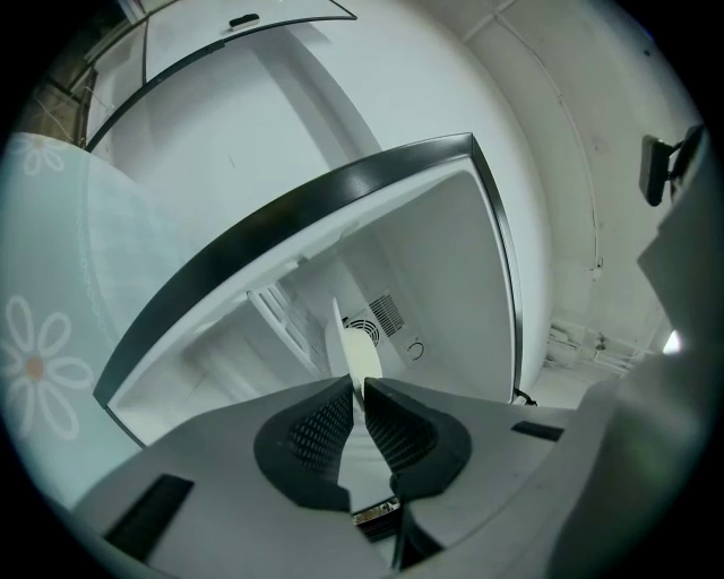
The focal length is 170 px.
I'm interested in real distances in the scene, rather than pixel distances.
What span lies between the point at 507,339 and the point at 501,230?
13.5 cm

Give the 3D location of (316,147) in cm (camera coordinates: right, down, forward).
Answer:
(-20.0, -61.1, 59.6)

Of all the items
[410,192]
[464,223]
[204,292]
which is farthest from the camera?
[464,223]

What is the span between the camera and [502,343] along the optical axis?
7.01 inches

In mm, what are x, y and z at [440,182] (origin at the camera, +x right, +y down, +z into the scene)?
(68, -93, 127)

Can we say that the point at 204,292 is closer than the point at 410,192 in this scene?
Yes

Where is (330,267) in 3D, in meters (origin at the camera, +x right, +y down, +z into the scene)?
(-0.056, -0.039, 0.295)

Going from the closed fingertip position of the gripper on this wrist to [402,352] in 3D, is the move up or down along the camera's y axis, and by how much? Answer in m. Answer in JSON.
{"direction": "down", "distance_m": 0.090}

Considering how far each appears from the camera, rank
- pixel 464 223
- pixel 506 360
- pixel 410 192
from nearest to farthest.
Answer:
pixel 410 192 < pixel 464 223 < pixel 506 360

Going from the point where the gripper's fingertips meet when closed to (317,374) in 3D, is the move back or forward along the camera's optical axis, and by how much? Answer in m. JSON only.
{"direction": "forward", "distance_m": 0.028}

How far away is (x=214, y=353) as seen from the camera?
0.239 meters

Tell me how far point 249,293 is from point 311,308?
193 millimetres

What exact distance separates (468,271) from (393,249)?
141 millimetres

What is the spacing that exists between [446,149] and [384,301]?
0.271 metres

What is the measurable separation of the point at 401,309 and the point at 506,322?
0.208m

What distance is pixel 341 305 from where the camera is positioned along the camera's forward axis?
31.1cm

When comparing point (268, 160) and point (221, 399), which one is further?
point (268, 160)

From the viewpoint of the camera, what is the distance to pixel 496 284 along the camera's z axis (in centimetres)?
15.0

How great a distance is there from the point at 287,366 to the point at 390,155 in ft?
1.145

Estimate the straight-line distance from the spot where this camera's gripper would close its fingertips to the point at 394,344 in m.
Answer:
0.267

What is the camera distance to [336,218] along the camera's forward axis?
0.283 feet

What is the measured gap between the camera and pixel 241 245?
73 millimetres

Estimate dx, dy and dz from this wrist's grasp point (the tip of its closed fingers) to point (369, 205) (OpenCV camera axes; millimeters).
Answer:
(-4, -101, -19)

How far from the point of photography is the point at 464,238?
153 mm

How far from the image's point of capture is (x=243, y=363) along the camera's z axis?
26.6 cm

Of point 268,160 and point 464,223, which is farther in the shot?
point 268,160

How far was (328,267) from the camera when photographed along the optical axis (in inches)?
11.59
